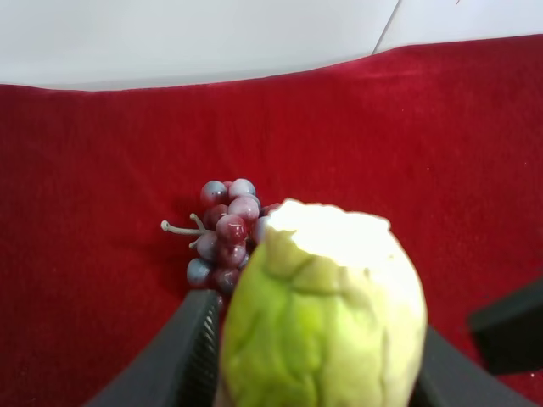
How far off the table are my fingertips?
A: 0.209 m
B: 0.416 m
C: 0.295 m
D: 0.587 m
A
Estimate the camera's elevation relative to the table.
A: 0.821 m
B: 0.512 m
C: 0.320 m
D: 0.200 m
C
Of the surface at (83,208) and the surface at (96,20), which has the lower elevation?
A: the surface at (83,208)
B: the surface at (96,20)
A
